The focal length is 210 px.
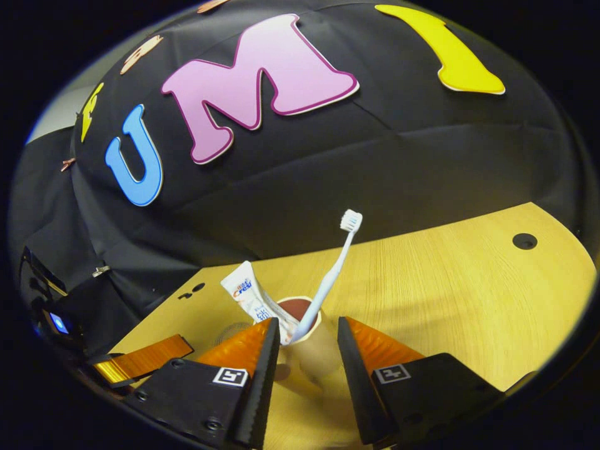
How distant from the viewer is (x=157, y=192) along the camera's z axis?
0.446 m

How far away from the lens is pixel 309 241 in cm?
45.2

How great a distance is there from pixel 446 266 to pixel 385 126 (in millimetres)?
263

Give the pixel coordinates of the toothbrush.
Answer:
(331, 278)

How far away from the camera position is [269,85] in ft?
0.844

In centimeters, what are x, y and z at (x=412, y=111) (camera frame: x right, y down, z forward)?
(17.4, -20.5, 23.0)

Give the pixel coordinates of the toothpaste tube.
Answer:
[253, 299]

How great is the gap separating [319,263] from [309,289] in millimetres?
86

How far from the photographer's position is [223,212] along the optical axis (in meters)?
0.451

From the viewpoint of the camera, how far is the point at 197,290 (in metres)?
0.516

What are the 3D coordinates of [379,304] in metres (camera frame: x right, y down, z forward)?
(0.108, 0.124, 0.240)

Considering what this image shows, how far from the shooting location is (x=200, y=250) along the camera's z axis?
1.935 feet

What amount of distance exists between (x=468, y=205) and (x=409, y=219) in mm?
136

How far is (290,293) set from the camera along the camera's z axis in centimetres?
35.2

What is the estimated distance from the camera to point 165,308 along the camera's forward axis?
0.465 meters

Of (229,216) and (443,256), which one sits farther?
(229,216)

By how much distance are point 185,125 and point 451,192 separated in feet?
1.799

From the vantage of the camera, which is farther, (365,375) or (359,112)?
(359,112)

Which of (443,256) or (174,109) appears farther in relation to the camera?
(174,109)
